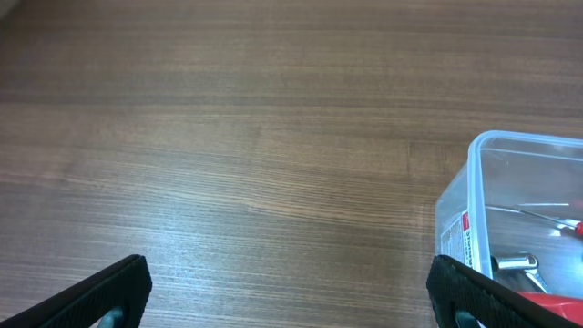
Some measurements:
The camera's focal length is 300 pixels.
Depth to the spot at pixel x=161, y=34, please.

Roughly 43.4 centimetres from the viewpoint.

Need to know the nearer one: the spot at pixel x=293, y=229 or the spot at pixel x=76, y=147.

Pretty sure it's the spot at pixel x=293, y=229.

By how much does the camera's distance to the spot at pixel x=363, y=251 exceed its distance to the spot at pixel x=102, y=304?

Close to 19.1 centimetres.

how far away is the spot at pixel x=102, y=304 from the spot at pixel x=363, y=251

That's roughly 22.5 centimetres.

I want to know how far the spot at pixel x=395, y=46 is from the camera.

Approximately 38.9 centimetres.

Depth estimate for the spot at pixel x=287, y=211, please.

Approximately 28.7 centimetres.

